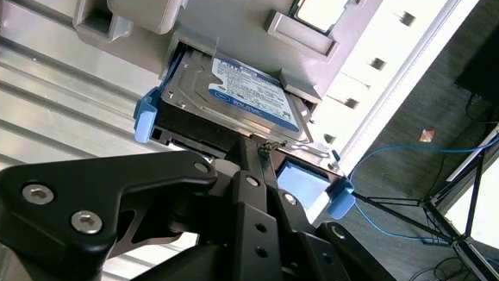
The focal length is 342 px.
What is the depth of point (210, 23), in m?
0.28
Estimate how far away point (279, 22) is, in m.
0.27
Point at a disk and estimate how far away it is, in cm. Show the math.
Location: (241, 91)
Opposite edges: (176, 71), (304, 122)
Apparent size = sqrt((304 - 176)^2 + (122 - 71)^2) = 138 px
Actual size ≈ 8.5 cm
Distance = focal length * actual size / apparent size = 342 * 8.5 / 138 = 21.1 cm
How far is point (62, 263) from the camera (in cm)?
6.8
